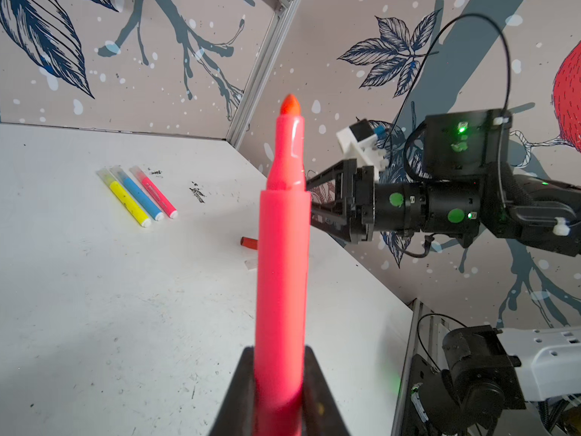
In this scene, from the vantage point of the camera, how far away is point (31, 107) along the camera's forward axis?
428 millimetres

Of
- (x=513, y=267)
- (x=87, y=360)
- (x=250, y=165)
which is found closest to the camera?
(x=87, y=360)

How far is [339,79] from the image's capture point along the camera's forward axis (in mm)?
668

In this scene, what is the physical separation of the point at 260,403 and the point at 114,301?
0.292 meters

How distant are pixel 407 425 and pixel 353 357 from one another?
0.322 feet

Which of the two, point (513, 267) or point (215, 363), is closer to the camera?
point (215, 363)

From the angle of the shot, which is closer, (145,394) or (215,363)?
(145,394)

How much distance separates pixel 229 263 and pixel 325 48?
58.6 centimetres

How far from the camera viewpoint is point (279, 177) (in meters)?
0.069

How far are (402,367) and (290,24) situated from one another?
821mm

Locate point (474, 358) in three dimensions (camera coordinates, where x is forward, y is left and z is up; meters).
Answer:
(0.331, -0.226, -0.162)

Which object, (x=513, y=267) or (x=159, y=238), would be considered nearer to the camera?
(x=159, y=238)

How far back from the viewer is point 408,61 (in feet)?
1.911

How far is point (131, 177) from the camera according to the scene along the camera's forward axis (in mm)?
448

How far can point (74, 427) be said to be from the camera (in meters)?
0.197

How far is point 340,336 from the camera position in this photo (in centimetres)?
43.6

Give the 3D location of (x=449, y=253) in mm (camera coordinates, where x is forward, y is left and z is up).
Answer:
(626, -374, -78)

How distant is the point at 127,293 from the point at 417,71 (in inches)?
26.78

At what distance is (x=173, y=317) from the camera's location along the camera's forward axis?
30.5cm

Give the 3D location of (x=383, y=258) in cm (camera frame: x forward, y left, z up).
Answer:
(70.8, -24.9, -10.3)

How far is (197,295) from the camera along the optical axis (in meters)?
0.346

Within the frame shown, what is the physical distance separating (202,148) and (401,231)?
0.567 m

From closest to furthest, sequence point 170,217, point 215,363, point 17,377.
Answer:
point 17,377 → point 215,363 → point 170,217
